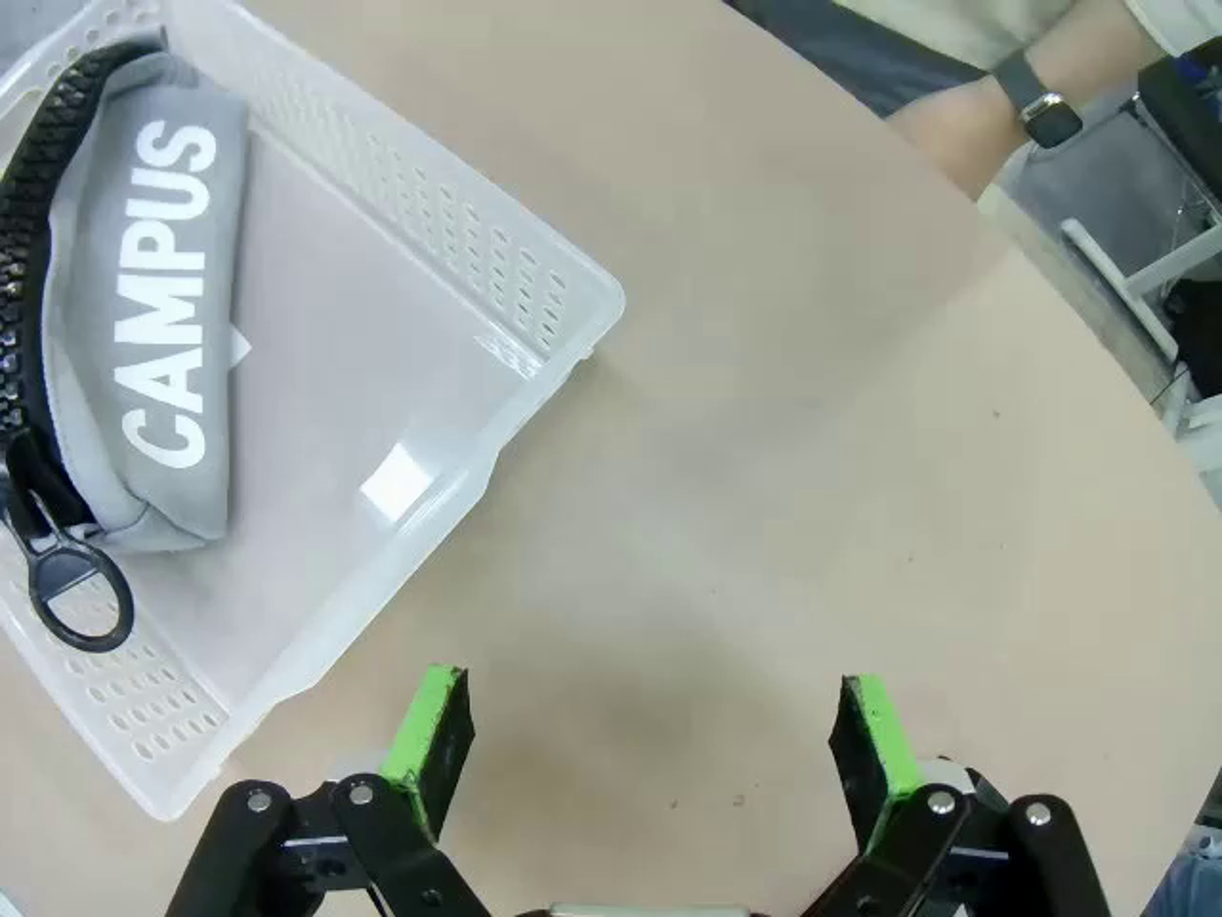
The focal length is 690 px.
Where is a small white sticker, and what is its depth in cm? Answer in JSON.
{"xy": [392, 484], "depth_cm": 25.7}
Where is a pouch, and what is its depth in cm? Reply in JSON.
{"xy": [168, 325], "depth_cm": 23.1}
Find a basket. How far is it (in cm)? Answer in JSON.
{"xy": [480, 213], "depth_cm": 21.1}
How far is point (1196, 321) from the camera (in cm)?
115.0
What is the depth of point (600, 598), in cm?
25.9
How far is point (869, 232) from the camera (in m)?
0.301
